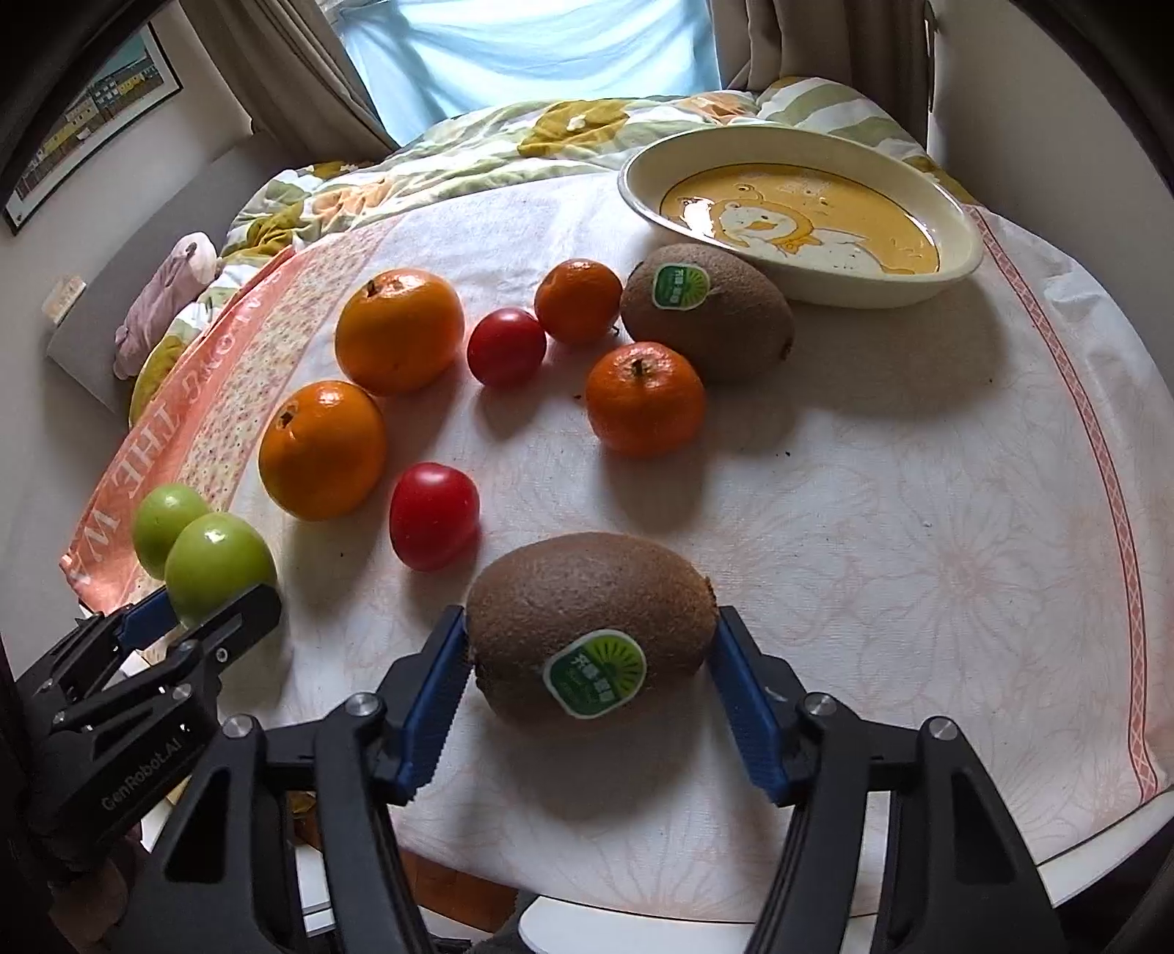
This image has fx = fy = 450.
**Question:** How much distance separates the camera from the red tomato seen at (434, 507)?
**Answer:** 135 millimeters

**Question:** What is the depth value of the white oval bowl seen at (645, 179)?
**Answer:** 206 millimeters

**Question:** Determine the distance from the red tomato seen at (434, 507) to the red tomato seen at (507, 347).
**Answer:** 69 millimeters

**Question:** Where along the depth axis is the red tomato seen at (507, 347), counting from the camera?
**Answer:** 163 millimeters

